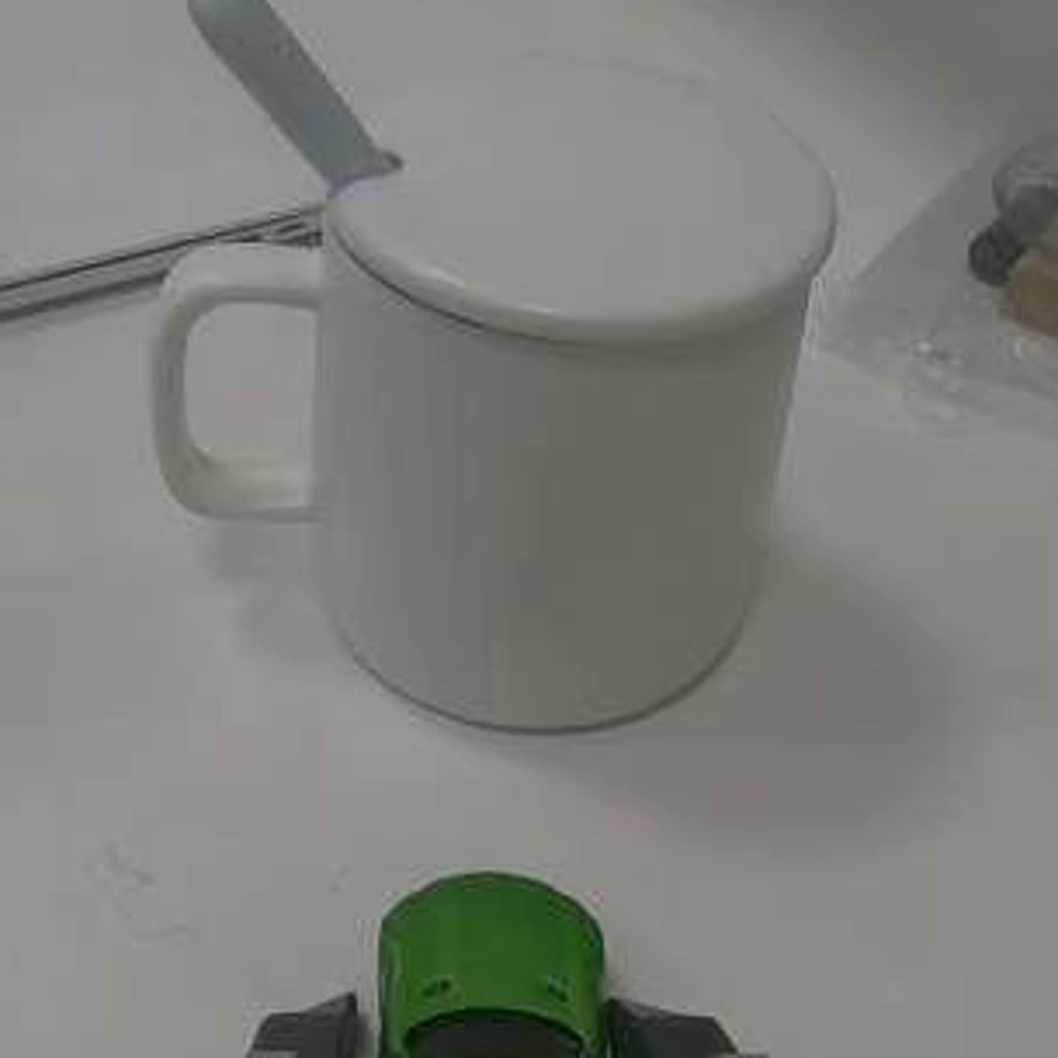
the white cup width across - 112 mm
the white cup camera depth - 212 mm
the tiny green toy car camera distance - 203 mm
